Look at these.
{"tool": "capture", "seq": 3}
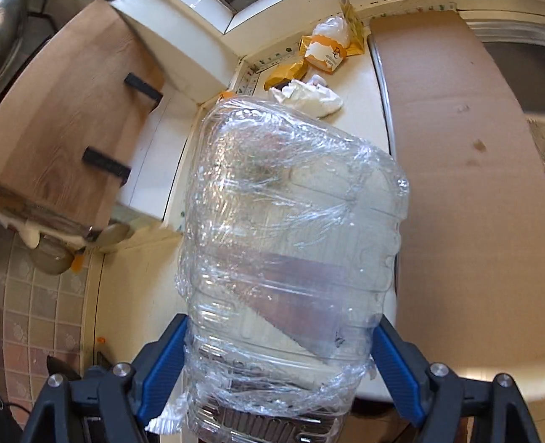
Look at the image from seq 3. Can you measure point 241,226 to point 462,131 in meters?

That's roughly 0.252 metres.

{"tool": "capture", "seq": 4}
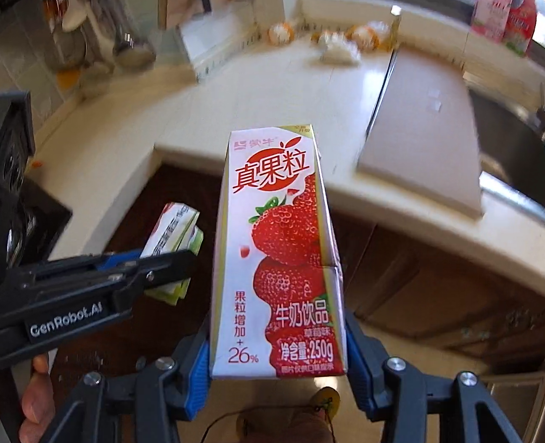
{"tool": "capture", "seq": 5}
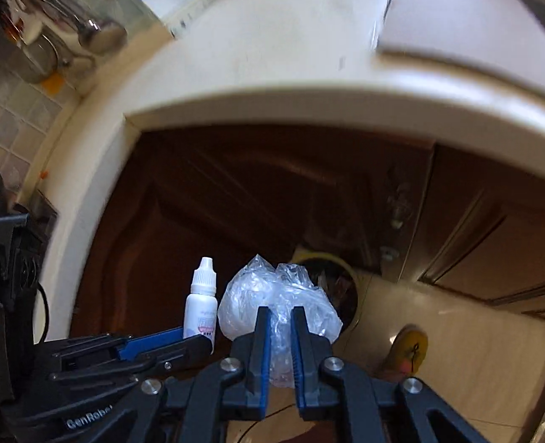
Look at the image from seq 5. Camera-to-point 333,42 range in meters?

Close to 0.160 metres.

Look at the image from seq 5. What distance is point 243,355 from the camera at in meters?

About 0.086 metres.

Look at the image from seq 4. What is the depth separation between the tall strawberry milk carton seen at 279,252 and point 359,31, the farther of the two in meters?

Looks like 0.327 metres.

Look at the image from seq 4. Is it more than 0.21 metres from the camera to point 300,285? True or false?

False

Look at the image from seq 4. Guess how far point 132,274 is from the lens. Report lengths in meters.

Point 132,274 sits about 0.107 metres away.

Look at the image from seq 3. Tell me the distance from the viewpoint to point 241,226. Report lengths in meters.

Close to 0.086 metres.

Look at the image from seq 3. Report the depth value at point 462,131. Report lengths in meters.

About 0.199 metres.

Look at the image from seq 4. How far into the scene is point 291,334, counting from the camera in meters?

Around 0.083 metres.

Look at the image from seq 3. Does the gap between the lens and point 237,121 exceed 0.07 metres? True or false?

True

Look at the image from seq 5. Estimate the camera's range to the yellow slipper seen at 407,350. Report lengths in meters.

Somewhere near 0.609 metres.

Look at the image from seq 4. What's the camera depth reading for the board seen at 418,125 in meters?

Roughly 0.303 metres from the viewpoint.

